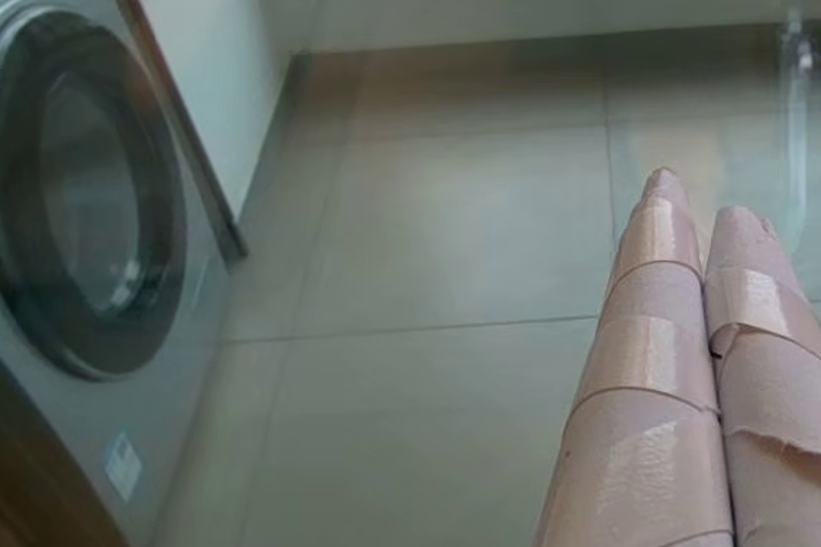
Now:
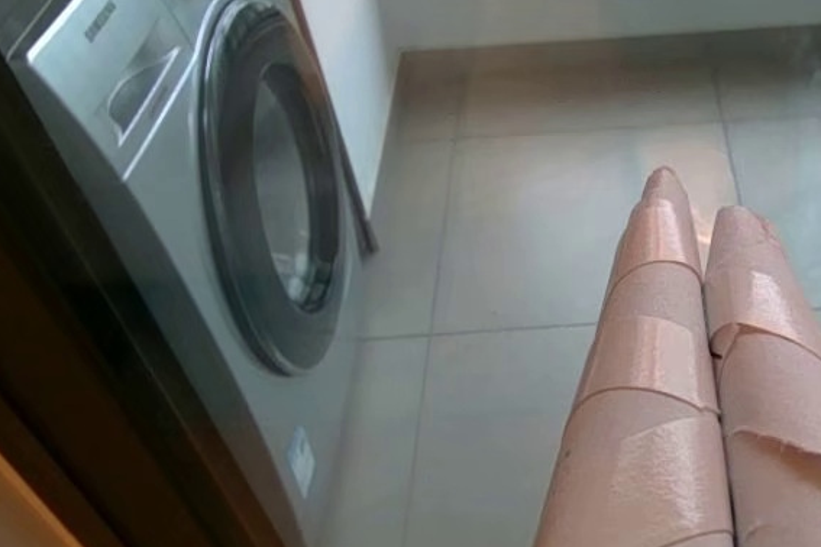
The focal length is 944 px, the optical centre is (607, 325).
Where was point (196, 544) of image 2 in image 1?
out of view
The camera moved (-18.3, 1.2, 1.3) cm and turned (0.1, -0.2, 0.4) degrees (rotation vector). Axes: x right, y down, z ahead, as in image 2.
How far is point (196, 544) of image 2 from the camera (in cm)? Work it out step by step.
Same point in image 1: out of view, so can't triangulate
Depth: about 61.2 cm
